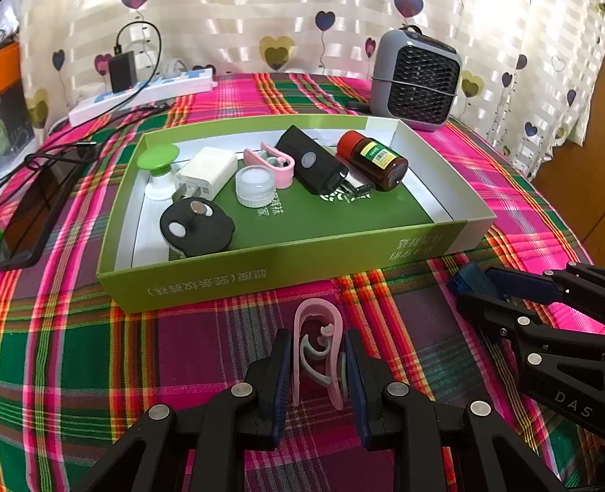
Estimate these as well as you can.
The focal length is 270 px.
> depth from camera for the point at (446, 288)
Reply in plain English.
In this image, the depth of the point at (446, 288) is roughly 0.155 m.
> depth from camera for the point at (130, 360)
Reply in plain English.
In this image, the depth of the point at (130, 360) is roughly 0.107 m.
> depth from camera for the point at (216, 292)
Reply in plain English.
In this image, the depth of the point at (216, 292) is roughly 0.129 m.
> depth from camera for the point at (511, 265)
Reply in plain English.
In this image, the depth of the point at (511, 265) is roughly 0.174 m.
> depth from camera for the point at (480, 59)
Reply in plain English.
In this image, the depth of the point at (480, 59) is roughly 0.448 m.
